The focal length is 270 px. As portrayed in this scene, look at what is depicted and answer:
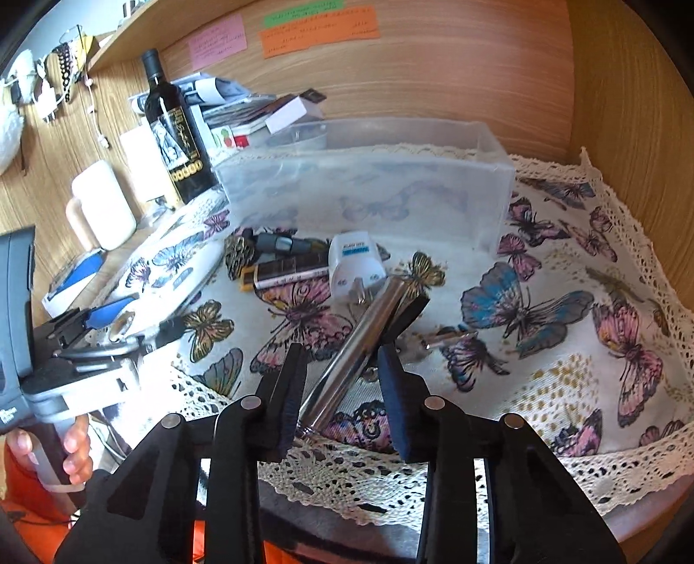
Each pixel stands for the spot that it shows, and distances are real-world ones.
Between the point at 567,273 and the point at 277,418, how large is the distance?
213mm

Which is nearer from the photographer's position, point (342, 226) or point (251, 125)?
point (342, 226)

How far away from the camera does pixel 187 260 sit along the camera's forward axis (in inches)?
9.39

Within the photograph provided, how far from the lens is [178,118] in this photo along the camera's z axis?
0.281 m

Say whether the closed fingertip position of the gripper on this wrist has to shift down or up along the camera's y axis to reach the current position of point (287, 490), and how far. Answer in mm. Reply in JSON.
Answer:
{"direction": "down", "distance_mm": 52}

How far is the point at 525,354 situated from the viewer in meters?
0.115

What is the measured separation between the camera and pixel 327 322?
0.539 feet

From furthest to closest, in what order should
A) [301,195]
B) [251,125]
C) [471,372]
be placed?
[251,125] > [301,195] > [471,372]

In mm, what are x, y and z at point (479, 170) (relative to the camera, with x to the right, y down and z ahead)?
(89, -75, 144)

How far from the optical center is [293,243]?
0.209 m

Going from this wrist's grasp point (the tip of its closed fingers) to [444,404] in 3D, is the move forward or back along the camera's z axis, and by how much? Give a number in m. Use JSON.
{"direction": "back", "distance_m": 0.056}

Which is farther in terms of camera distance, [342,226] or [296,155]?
[342,226]

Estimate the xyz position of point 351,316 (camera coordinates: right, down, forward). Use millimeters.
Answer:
(7, 18, 165)

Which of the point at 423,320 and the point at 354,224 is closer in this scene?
the point at 423,320

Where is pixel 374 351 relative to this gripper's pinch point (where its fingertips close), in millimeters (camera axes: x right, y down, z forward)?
(16, -4, 5)

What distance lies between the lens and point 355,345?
0.131 metres

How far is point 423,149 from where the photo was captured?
0.323 m

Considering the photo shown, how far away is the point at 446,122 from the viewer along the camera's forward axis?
24.6 cm

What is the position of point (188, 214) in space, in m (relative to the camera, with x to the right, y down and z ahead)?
(-0.218, -0.105, 0.329)

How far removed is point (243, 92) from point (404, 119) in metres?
0.319

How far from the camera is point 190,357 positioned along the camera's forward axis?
15.7cm

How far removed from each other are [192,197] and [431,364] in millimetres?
418

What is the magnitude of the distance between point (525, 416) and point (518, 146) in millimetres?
422

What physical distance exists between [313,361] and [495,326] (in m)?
0.110

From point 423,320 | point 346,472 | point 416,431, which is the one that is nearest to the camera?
point 416,431

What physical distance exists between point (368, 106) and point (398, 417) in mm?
445

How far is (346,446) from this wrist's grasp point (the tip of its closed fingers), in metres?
0.042
